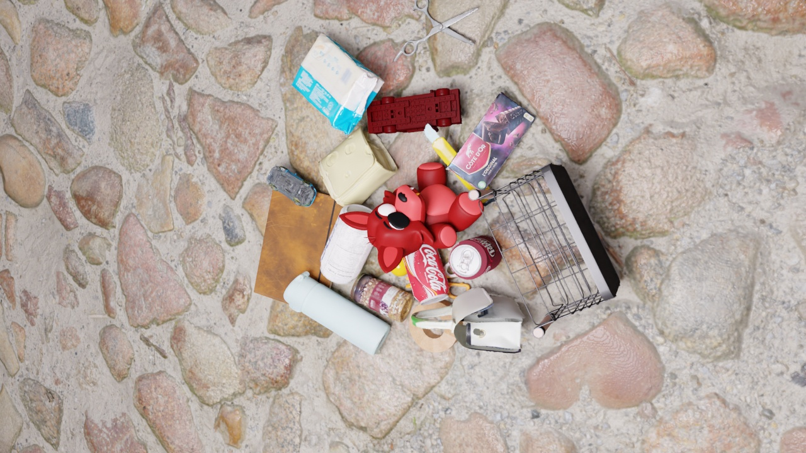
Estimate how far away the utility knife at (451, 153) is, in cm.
97.7
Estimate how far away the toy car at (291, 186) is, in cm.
110.3
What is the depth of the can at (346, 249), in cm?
104.9
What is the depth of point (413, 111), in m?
0.974
